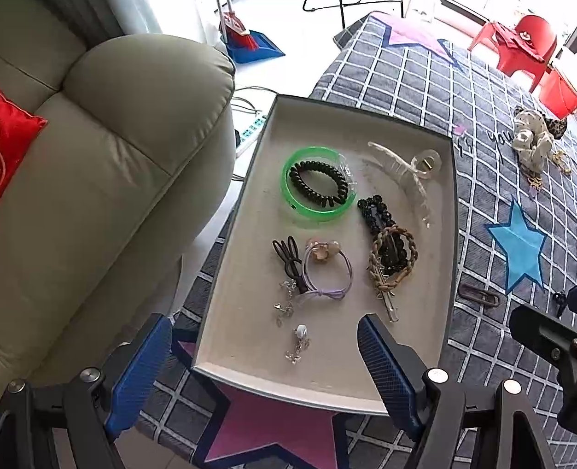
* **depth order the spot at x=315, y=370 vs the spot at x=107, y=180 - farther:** The spot at x=107, y=180
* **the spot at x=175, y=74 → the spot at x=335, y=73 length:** 28 cm
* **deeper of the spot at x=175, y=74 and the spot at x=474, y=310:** The spot at x=175, y=74
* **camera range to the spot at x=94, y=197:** 39 cm
